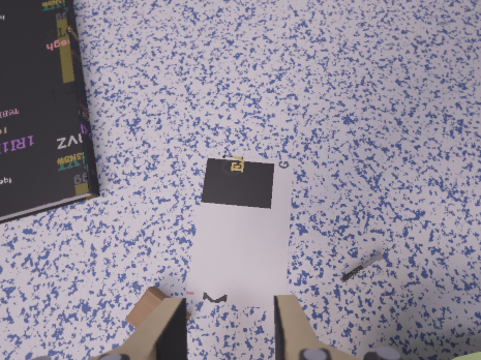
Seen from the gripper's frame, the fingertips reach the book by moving 5.9 inches left, 3.7 inches up and 3.1 inches forward.
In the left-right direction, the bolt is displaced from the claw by 2.6 inches right.
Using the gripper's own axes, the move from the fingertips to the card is 0.0 inches right, 0.9 inches up and 2.5 inches forward.
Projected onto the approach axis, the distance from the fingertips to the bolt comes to 2.2 inches.
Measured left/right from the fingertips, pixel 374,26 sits 3.8 inches right.
